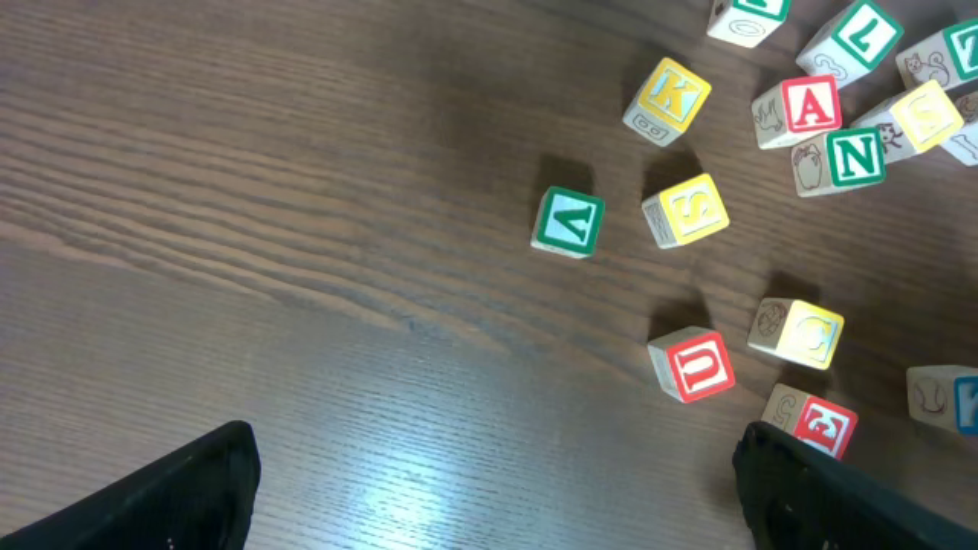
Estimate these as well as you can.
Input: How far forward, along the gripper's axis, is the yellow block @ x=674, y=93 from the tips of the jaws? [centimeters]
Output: 20 cm.
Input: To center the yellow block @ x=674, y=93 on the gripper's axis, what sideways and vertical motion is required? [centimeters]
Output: 10 cm right, then 4 cm up.
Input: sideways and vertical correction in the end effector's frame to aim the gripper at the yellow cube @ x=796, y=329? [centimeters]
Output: 16 cm right, then 7 cm down.
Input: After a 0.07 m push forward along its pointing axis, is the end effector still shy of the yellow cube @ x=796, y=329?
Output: Yes.
